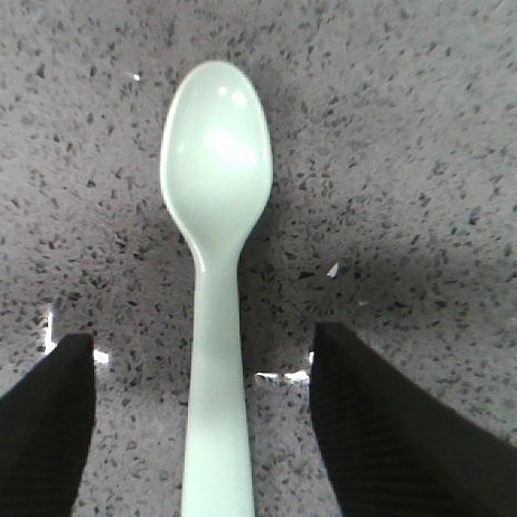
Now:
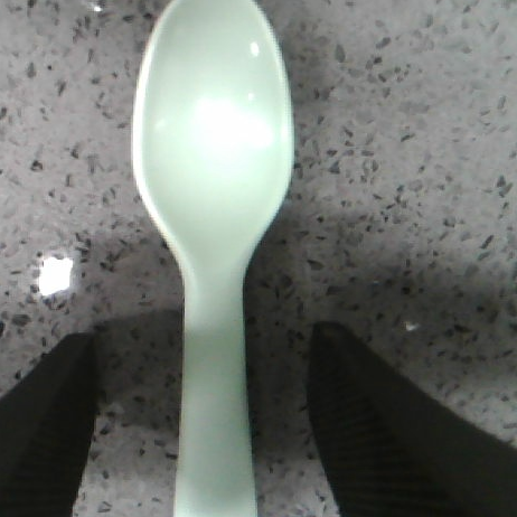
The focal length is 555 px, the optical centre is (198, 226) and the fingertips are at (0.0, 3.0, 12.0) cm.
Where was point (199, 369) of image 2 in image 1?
[205, 339]
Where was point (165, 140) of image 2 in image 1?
[182, 163]
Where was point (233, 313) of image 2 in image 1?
[230, 289]
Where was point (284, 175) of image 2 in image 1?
[266, 190]
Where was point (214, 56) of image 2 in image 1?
[217, 109]
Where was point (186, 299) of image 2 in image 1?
[196, 278]
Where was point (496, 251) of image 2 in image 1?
[421, 246]
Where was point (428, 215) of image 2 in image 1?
[370, 220]
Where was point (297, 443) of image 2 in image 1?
[279, 394]
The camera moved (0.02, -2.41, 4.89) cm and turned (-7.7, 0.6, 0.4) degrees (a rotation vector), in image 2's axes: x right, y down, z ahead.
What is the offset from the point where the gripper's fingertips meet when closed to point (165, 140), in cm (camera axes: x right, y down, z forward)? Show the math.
Same point in image 1: (182, 163)
Lens distortion: small
Corrected for the turn = (182, 163) rotated by (7.7, -0.6, -0.4) degrees = (175, 86)
Disparity in y = 86 - 140 = -54 px
Pixels from centre = 86 - 226 = -140 px
Depth = (focal length × move down - pixels from centre × move ahead) / disparity = (555 × (-2.41) - (-140) × 4.89) / (-54) = (-1337.55 - (-684.6)) / (-54) = -652.95 / (-54) = 12.1 cm
Right of the camera = (x - centre x) × depth / focal length = (165 - 198) × 12.1 / 555 = -0.7 cm
Down from the camera = (y - centre y) × depth / focal length = (140 - 226) × 12.1 / 555 = -1.9 cm
Offset = (right, down, depth) - fingertips = (-0.7, -1.9, 12.1) - (0.0, 3.0, 12.0) = (-0.7, -4.9, 0.1) cm
If I closed now, would that point be between the fingertips? no
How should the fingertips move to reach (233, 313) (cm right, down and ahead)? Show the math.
Same point in image 1: (230, 289)
Lens distortion: small
Corrected for the turn = (230, 289) rotated by (7.7, -0.6, -0.4) degrees = (224, 214)
Disparity in y = 214 - 313 = -99 px
Pixels from centre = 214 - 226 = -12 px
Depth = (focal length × move down - pixels from centre × move ahead) / disparity = (555 × (-2.41) - (-12) × 4.89) / (-99) = (-1337.55 - (-58.68)) / (-99) = -1278.87 / (-99) = 12.9 cm
Right of the camera = (x - centre x) × depth / focal length = (233 - 198) × 12.9 / 555 = 0.8 cm
Down from the camera = (y - centre y) × depth / focal length = (313 - 226) × 12.9 / 555 = 2.0 cm
Offset = (right, down, depth) - fingertips = (0.8, 2.0, 12.9) - (0.0, 3.0, 12.0) = (0.8, -1.0, 0.9) cm
If I closed now, would that point be between the fingertips? maybe
